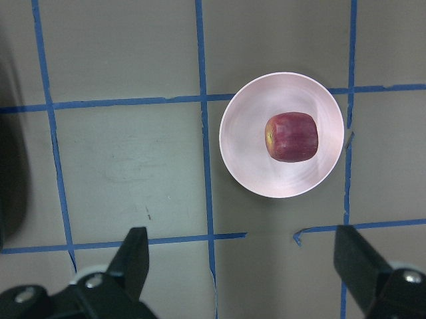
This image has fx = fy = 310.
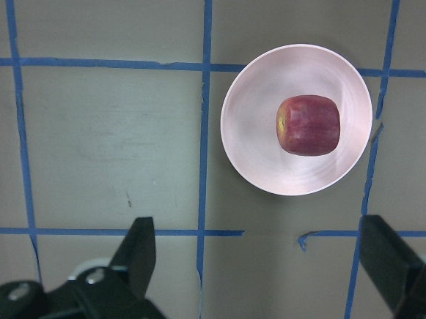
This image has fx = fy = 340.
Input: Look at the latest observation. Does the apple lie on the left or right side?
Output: right
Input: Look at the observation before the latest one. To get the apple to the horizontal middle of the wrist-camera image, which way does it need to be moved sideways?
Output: left
